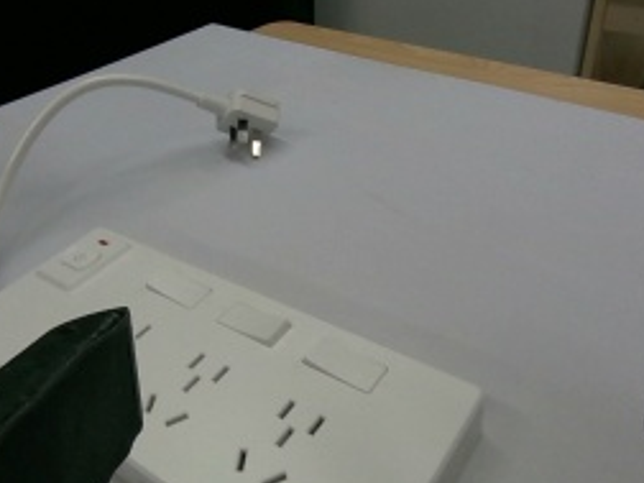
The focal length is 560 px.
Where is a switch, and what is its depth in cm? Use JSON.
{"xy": [341, 361], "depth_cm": 20.5}
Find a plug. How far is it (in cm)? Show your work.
Position in the image: (246, 113)
Edges: (211, 100), (269, 131)
Size in the image = sqrt((269 - 211)^2 + (131 - 100)^2) = 66 px
True size ≈ 4.3 cm
Distance = focal length * true size / size in the image = 560 * 4.3 / 66 = 36.5 cm
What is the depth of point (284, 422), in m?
0.188
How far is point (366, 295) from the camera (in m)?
0.266
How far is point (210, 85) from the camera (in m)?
0.483
